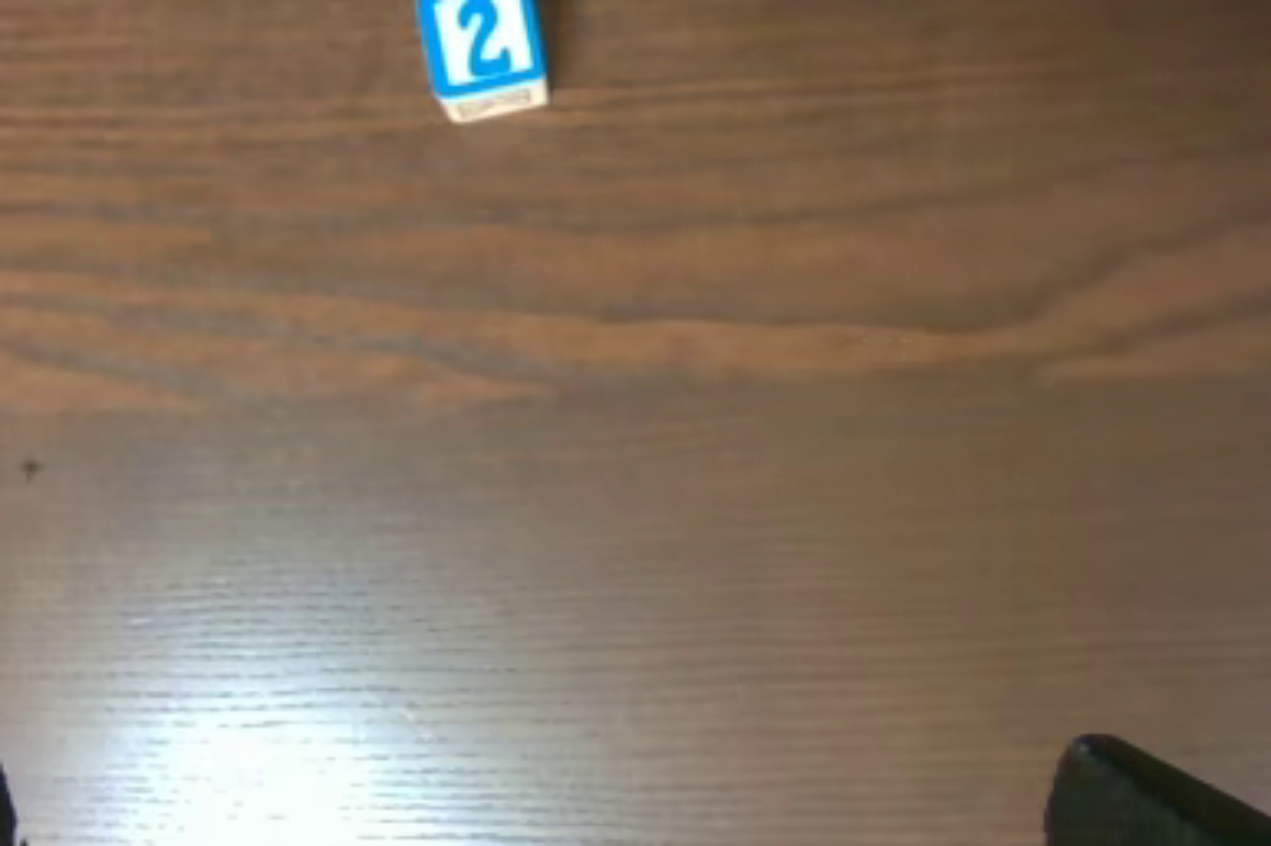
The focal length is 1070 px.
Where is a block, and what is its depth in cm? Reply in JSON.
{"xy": [479, 24], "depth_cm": 27.8}
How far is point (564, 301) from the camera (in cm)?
31.3
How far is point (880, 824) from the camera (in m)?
0.318
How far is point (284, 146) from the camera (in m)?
0.315
